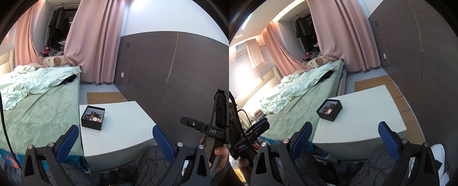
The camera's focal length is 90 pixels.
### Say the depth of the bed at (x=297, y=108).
71 cm.

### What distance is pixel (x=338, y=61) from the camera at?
165 cm.

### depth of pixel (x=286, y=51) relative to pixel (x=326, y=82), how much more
65 cm.

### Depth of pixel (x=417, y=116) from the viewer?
63 cm.

